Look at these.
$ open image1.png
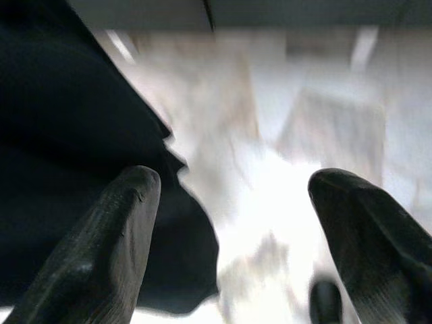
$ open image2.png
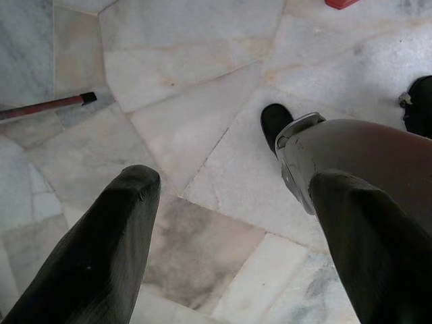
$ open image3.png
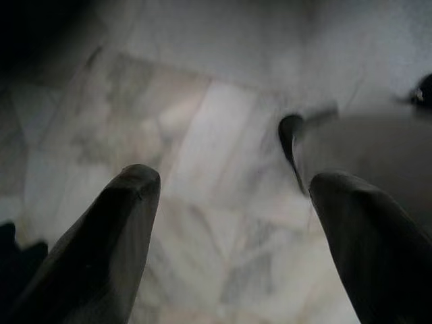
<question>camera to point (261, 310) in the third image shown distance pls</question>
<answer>697 millimeters</answer>
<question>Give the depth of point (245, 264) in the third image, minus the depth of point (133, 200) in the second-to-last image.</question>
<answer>613 millimeters</answer>
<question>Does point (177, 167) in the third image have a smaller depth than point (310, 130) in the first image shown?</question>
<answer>Yes</answer>
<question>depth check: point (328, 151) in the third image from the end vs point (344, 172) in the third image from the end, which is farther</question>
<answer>Point (328, 151) in the third image from the end</answer>
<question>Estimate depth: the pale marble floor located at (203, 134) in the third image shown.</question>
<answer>642 millimeters</answer>
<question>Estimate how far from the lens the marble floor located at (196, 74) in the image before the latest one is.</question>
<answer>603 millimeters</answer>
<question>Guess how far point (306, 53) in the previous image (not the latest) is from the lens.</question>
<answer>563 millimeters</answer>
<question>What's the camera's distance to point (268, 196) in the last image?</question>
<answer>644 millimeters</answer>
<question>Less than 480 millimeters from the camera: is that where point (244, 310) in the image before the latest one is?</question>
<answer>No</answer>
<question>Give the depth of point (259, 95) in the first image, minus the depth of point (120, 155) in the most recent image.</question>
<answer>151 millimeters</answer>
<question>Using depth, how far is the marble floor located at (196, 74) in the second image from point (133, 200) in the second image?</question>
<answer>572 millimeters</answer>
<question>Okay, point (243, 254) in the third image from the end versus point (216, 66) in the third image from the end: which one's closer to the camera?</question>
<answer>Point (243, 254) in the third image from the end</answer>
